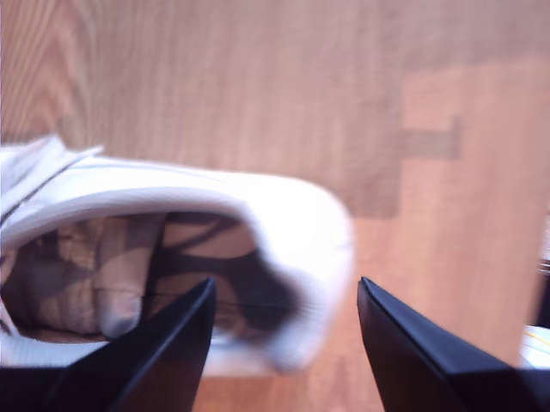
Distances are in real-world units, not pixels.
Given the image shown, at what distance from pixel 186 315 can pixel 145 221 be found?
0.09 m

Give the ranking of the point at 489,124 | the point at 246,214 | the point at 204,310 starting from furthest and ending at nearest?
the point at 489,124 → the point at 246,214 → the point at 204,310

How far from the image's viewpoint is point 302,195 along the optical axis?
0.681 feet

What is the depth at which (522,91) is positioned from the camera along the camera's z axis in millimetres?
196

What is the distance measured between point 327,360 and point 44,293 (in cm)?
14.8

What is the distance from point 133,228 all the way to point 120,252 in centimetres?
1.2

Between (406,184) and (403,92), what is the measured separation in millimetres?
48

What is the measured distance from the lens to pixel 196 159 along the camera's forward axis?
22.3 cm

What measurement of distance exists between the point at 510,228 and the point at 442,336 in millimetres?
139

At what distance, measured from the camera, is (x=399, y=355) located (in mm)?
97

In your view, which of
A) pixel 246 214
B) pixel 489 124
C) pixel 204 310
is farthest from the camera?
pixel 489 124

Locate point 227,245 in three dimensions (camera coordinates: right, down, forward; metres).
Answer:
(-0.028, 0.021, 0.205)

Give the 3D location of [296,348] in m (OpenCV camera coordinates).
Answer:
(0.005, 0.046, 0.127)

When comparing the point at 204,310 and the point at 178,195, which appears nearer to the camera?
the point at 204,310

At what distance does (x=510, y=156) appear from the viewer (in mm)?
199

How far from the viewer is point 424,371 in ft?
0.28

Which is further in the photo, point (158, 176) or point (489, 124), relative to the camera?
point (489, 124)

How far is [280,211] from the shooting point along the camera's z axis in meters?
0.15

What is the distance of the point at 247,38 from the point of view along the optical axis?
214 millimetres

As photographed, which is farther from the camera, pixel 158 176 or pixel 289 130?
pixel 289 130

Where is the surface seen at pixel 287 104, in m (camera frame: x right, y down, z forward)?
(0.004, -0.056, 0.213)

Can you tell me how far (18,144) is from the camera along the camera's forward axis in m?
0.24
